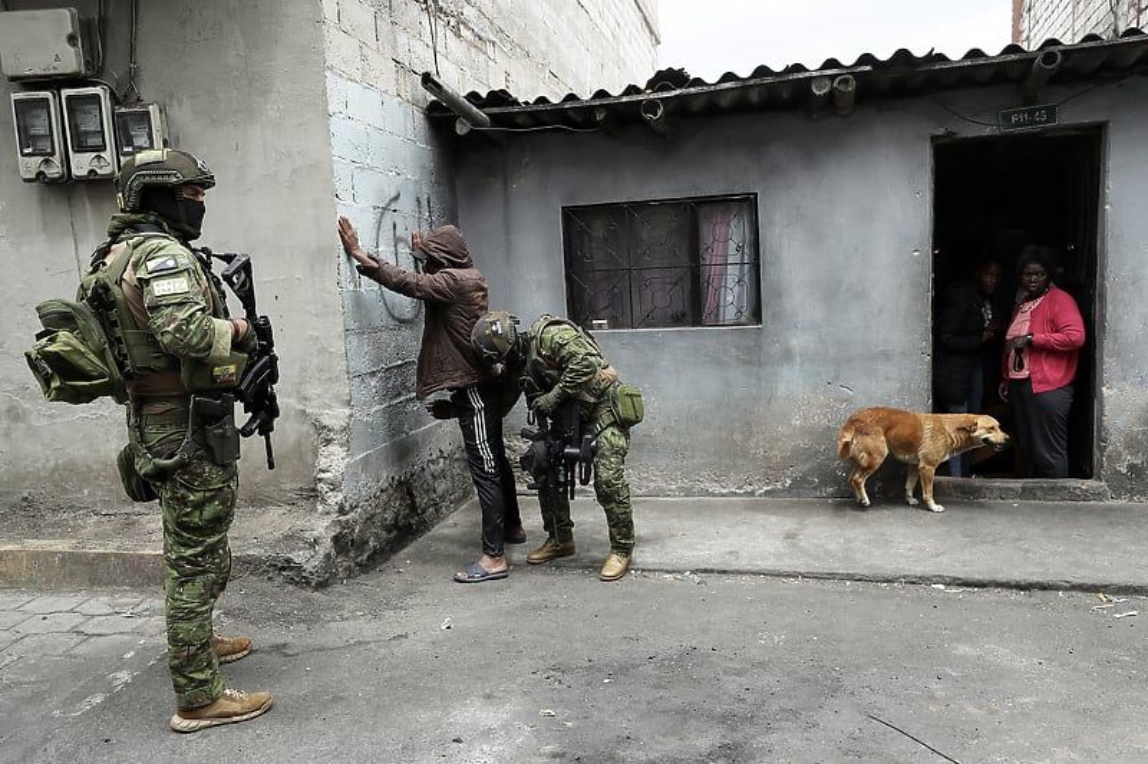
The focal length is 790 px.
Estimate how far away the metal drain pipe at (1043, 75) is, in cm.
456.2
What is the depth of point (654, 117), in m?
5.117
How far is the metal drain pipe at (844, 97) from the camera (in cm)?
488.7
